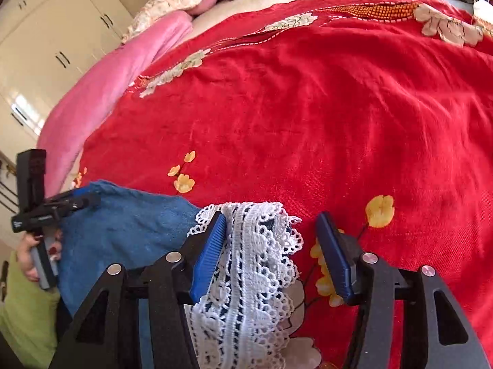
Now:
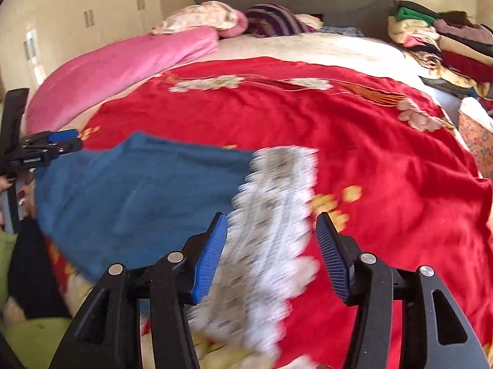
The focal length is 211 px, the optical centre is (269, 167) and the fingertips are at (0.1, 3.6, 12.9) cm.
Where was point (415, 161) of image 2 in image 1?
[476, 101]
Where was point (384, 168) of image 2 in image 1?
[431, 129]
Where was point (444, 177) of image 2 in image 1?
out of view
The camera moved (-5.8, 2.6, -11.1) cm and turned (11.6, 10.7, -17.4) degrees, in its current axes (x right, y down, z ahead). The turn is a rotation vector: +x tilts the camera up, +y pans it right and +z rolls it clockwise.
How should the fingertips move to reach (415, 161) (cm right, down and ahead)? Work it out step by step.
Match in image 1: (476, 101)
Lens distortion: noticeable, but triangulation still works here
Corrected for the turn = (476, 101) rotated by (-11.6, -10.7, 17.4) degrees = (411, 200)
Disparity in y = 200 - 161 = 39 px
Pixels from centre = 200 - 167 = 33 px
Depth = (focal length * move down - pixels from centre * move ahead) / disparity = (211 * 2.6 - 33 * (-11.1)) / 39 = (548.6 - (-366.3)) / 39 = 914.9 / 39 = 23.5 cm
Right of the camera ~ 19.8 cm
Down from the camera ~ -0.9 cm
From the fingertips = (right, down, depth) - fingertips = (19.8, -0.9, 23.5) - (0.1, 3.6, 12.9) = (19.7, -4.5, 10.6) cm
Between the fingers? no
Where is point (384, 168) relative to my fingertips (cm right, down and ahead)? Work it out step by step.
Match in image 1: (431, 129)
Lens distortion: noticeable, but triangulation still works here
Corrected for the turn = (431, 129) rotated by (-11.6, -10.7, 17.4) degrees = (374, 213)
Disparity in y = 213 - 168 = 45 px
Pixels from centre = 213 - 167 = 46 px
Depth = (focal length * move down - pixels from centre * move ahead) / disparity = (211 * 2.6 - 46 * (-11.1)) / 45 = (548.6 - (-510.6)) / 45 = 1059.2 / 45 = 23.5 cm
Right of the camera ~ 14.3 cm
Down from the camera ~ 0.2 cm
From the fingertips = (right, down, depth) - fingertips = (14.3, 0.2, 23.5) - (0.1, 3.6, 12.9) = (14.2, -3.4, 10.6) cm
Between the fingers? no
